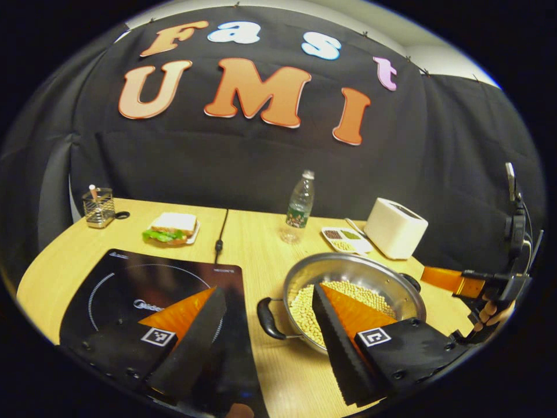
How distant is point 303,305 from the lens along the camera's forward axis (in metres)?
0.262

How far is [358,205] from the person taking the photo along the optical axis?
2.581 ft

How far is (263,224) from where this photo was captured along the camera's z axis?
0.576 metres

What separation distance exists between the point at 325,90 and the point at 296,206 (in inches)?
20.96

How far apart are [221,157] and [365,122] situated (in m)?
0.601

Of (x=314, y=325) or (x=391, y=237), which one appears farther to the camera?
(x=391, y=237)

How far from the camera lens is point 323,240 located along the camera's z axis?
551 mm

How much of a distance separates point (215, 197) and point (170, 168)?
0.210 meters

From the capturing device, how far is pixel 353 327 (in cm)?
7.7

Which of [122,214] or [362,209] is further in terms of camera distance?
[362,209]

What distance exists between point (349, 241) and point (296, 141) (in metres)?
0.427

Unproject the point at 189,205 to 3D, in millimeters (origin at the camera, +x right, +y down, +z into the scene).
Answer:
(-307, -13, 590)

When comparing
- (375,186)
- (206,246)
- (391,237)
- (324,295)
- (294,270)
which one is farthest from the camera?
(375,186)

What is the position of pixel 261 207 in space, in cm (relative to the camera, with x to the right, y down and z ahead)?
(-6.5, -0.6, 70.5)

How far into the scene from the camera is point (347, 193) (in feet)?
2.452

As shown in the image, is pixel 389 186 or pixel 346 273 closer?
pixel 346 273

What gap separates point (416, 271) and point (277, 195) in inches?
22.92

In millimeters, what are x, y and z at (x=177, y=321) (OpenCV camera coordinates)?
(-56, 73, 75)

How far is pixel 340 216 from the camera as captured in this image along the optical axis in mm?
792

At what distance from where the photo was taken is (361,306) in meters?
0.102

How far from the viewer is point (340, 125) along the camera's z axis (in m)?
0.628

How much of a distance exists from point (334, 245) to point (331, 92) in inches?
24.86

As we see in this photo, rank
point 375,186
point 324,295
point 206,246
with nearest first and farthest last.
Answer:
point 324,295, point 206,246, point 375,186
